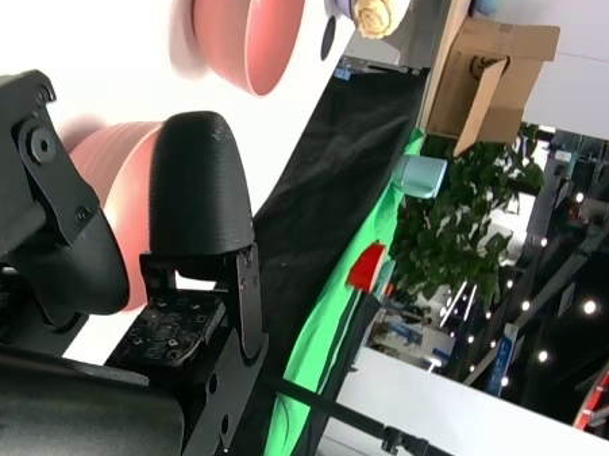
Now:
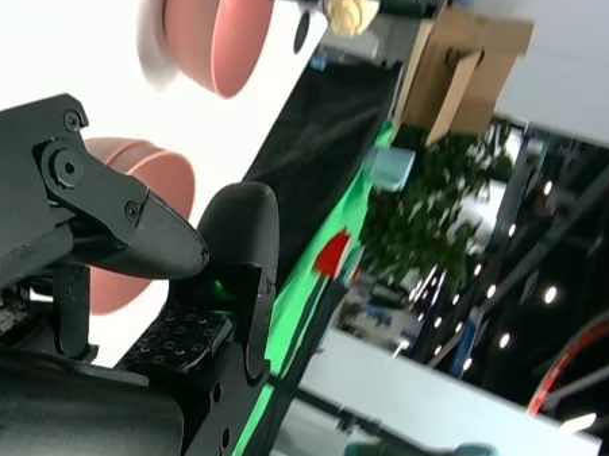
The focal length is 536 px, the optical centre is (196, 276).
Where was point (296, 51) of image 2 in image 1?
[323, 58]
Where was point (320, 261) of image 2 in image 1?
[354, 274]
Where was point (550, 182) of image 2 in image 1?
[581, 193]
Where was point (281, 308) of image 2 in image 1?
[315, 324]
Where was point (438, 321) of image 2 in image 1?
[471, 338]
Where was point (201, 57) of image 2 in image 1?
[234, 55]
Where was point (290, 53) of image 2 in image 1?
[318, 58]
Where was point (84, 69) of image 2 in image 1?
[114, 65]
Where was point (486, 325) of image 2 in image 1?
[522, 341]
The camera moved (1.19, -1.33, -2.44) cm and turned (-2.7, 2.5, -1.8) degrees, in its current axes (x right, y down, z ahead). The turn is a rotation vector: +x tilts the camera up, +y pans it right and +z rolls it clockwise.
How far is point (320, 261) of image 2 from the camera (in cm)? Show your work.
In image 1: (354, 274)
Lens distortion: small
With the camera's turn undone = (354, 274) rotated by (2.7, -2.5, 1.8) degrees = (329, 253)
Parallax in x = 329 - 320 = 9 px, too small to triangulate
Estimated depth ~ 101.1 cm
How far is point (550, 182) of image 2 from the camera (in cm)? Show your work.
In image 1: (581, 193)
Lens distortion: too large to triangulate
Estimated depth ~ 496.6 cm
